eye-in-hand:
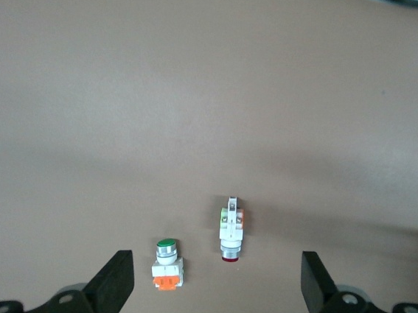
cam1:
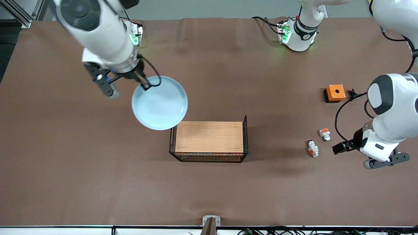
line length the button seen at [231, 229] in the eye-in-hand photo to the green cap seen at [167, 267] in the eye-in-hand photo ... 10.4cm
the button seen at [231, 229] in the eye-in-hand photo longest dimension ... 8.6cm
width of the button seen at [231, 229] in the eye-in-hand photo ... 3.1cm
